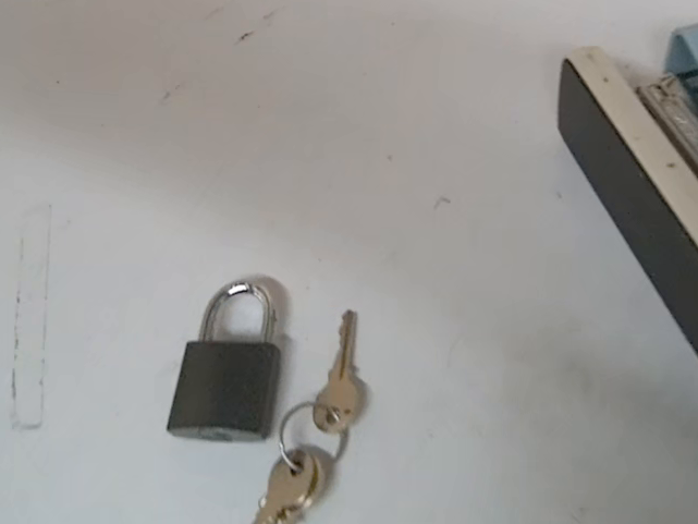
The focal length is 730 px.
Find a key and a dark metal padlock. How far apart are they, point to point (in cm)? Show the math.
Key: at (337, 403), depth ≈ 23.1 cm
Dark metal padlock: at (228, 372), depth ≈ 23.6 cm
Difference in the image plane ≈ 3.6 cm
Depth difference = 23.6 − 23.1 = 0.5 cm
Total distance = √(difference in the image plane² + depth difference²) = √(3.6² + 0.5²) = 3.6 cm
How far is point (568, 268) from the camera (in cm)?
24.3
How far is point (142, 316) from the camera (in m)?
0.266
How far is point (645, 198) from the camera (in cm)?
21.8
